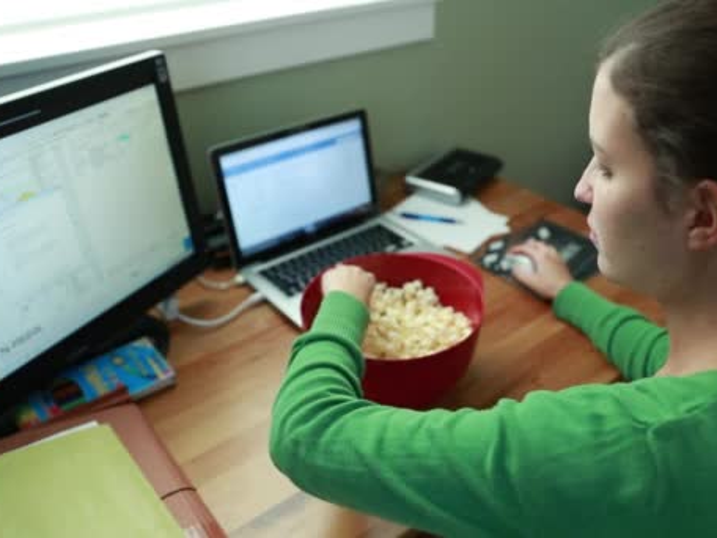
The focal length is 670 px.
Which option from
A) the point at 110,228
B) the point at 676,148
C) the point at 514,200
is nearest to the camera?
the point at 676,148

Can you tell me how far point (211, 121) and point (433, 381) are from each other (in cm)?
66

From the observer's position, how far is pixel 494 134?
169 cm

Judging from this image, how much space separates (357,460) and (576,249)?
683 mm

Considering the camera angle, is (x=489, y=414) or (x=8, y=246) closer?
(x=489, y=414)

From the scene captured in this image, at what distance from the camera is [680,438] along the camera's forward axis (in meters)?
0.53

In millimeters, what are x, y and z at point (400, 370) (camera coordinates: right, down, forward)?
(49, 118, 775)

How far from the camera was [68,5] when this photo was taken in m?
1.02

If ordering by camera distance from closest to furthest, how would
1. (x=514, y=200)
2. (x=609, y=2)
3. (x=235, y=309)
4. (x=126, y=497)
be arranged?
(x=126, y=497)
(x=235, y=309)
(x=514, y=200)
(x=609, y=2)

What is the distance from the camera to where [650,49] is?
1.81 ft

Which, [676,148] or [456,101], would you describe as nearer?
[676,148]

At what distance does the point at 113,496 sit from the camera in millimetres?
687

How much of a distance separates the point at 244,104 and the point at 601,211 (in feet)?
2.56

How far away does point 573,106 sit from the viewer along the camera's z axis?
6.05 ft

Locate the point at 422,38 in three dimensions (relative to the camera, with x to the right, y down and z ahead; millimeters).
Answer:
(133, -480, 1386)

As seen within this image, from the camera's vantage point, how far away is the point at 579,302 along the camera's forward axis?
0.98 metres

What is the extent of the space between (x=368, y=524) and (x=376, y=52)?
0.95 m

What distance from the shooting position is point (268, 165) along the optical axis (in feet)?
3.60

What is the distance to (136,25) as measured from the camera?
1.06m

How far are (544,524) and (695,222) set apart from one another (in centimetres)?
29

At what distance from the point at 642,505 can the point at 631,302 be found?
54 centimetres

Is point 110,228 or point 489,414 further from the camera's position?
point 110,228

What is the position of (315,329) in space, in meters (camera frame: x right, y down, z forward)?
(-0.05, 0.07, 0.77)
